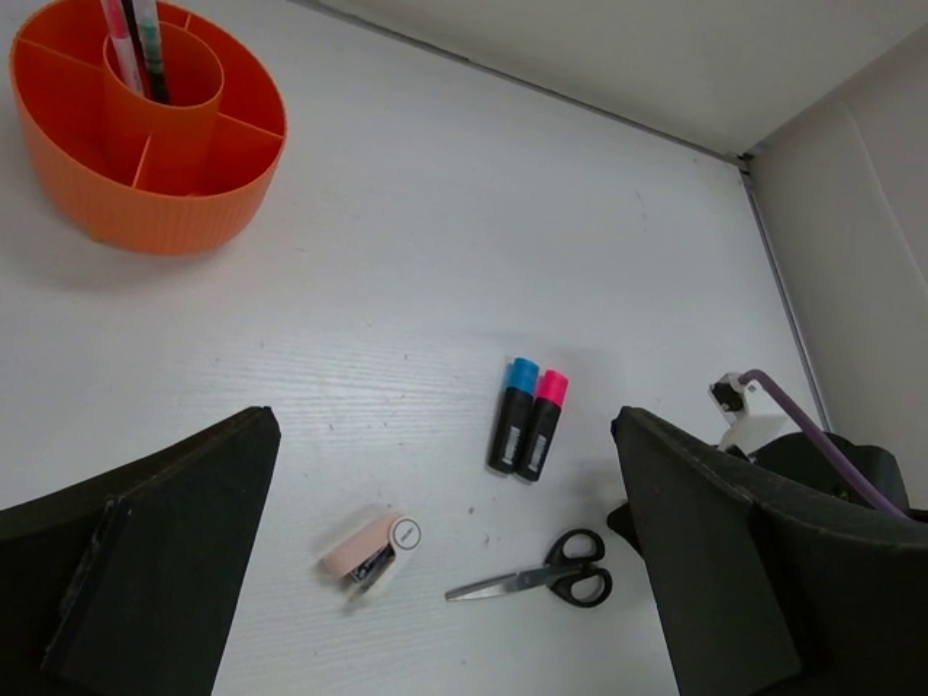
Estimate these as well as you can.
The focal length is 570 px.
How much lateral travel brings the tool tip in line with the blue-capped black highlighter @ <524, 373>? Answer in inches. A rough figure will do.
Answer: 2 inches right
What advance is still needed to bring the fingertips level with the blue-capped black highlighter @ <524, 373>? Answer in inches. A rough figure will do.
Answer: 9 inches
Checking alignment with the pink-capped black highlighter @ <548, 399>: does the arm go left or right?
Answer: right
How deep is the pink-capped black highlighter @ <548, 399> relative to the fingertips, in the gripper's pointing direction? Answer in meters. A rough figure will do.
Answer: 0.21 meters
